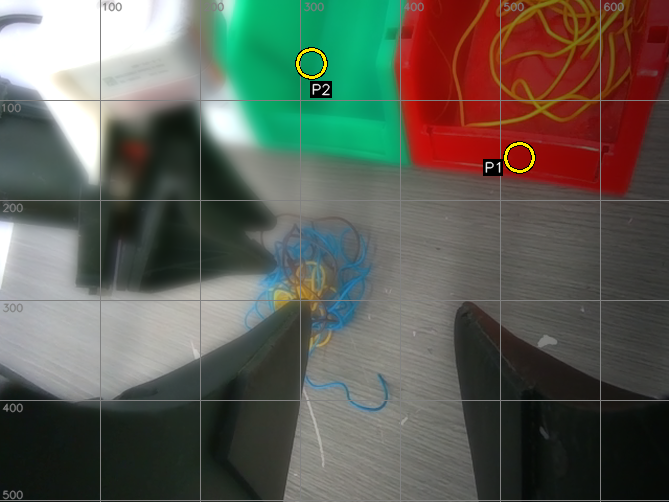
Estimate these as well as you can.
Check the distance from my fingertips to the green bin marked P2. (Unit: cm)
About 25.8 cm straight-line.
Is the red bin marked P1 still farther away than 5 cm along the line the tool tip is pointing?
Yes
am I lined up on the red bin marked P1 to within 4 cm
No
